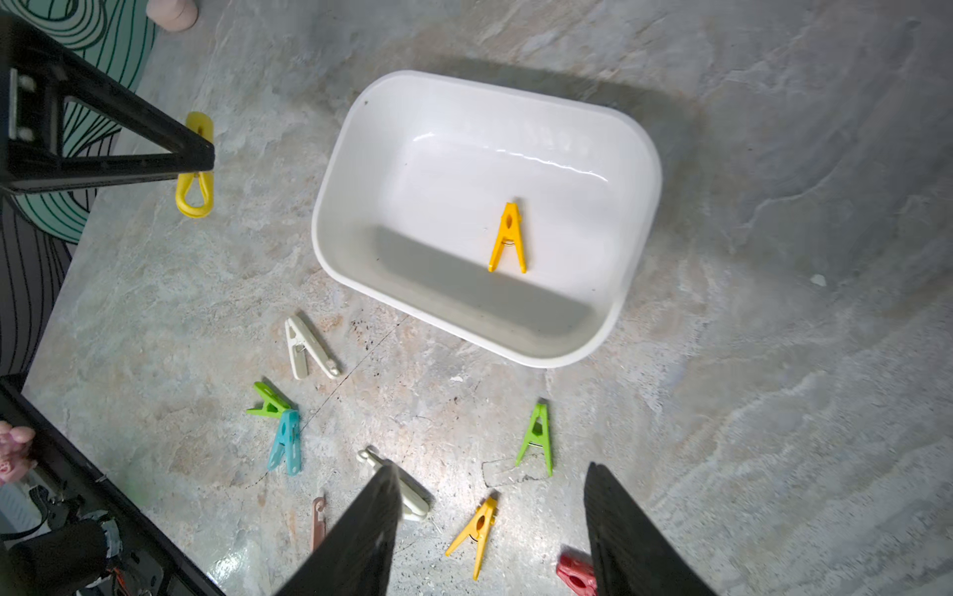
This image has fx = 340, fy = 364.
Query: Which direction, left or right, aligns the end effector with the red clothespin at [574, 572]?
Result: Right.
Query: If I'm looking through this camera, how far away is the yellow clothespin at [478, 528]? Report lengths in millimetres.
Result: 267mm.
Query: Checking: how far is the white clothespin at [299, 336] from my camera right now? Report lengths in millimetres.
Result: 323mm.
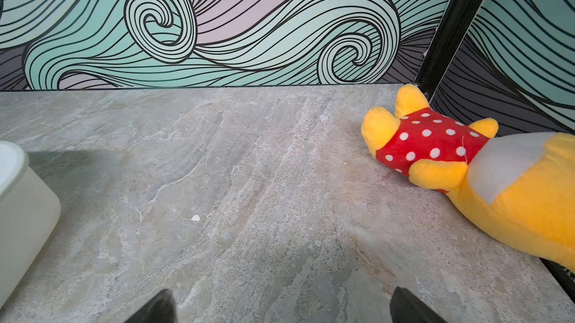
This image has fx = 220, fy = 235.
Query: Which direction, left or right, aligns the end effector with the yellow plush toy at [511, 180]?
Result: Right.
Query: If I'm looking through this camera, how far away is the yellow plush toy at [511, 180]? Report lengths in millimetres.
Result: 162mm.
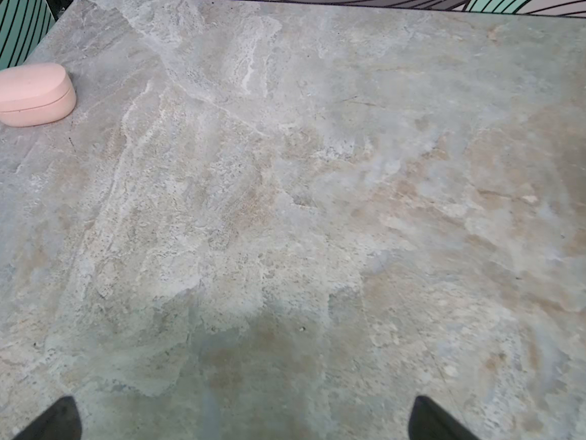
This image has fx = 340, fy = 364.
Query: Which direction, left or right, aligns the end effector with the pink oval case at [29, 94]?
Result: Left.
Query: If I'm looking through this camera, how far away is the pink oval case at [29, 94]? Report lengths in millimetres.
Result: 240mm.
